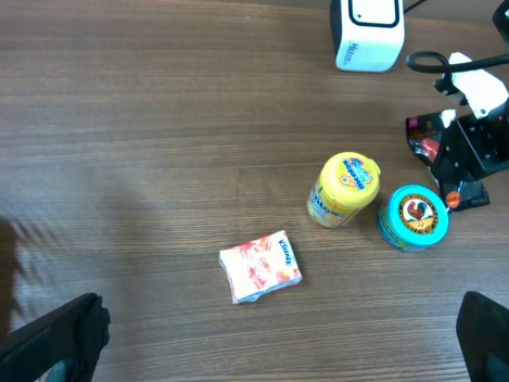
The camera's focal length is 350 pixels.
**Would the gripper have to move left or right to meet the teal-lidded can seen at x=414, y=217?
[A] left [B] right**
B

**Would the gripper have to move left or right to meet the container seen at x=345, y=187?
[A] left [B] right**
B

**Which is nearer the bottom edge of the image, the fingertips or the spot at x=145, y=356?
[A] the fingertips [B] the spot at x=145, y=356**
B

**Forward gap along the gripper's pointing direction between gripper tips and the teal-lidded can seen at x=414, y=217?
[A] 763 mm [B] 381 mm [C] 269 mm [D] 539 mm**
C

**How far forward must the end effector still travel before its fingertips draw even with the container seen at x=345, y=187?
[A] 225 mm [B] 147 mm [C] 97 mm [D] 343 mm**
A

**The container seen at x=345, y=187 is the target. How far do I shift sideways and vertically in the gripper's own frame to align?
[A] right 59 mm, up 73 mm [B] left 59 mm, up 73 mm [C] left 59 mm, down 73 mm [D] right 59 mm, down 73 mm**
D

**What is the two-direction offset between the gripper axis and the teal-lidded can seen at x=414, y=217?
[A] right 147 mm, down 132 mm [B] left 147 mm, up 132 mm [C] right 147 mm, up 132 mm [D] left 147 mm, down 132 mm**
A

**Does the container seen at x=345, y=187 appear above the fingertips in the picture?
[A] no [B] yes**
B

